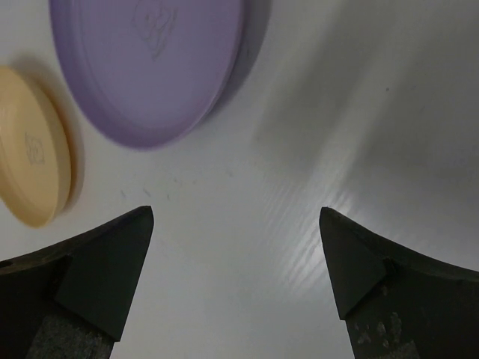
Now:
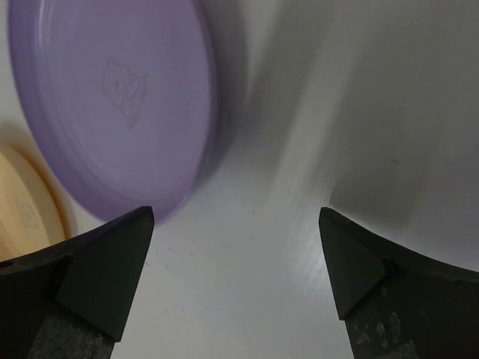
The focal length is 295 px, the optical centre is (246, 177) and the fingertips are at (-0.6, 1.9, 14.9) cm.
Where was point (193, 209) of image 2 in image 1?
[200, 137]
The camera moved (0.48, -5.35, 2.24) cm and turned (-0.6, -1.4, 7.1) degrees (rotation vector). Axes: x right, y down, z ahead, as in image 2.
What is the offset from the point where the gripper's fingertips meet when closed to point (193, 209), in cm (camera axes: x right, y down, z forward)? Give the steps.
In image 1: (200, 137)
Lens distortion: small
Corrected for the turn = (200, 137) rotated by (0.6, 1.4, -7.1) degrees = (203, 140)
Shift in y = 140 - 209 = -69 px
Pixels from centre = 140 - 177 = -37 px
Depth = (focal length × move down - pixels from centre × move ahead) / shift = (295 × (-5.35) - (-37) × 2.24) / (-69) = (-1578.25 - (-82.88)) / (-69) = -1495.37 / (-69) = 21.7 cm
Right of the camera = (x - centre x) × depth / focal length = (193 - 246) × 21.7 / 295 = -3.9 cm
Down from the camera = (y - centre y) × depth / focal length = (209 - 177) × 21.7 / 295 = 2.4 cm
From the fingertips = (right, down, depth) - fingertips = (-3.9, 2.4, 21.7) - (-0.6, 1.9, 14.9) = (-3.3, 0.5, 6.8) cm
Between the fingers? no
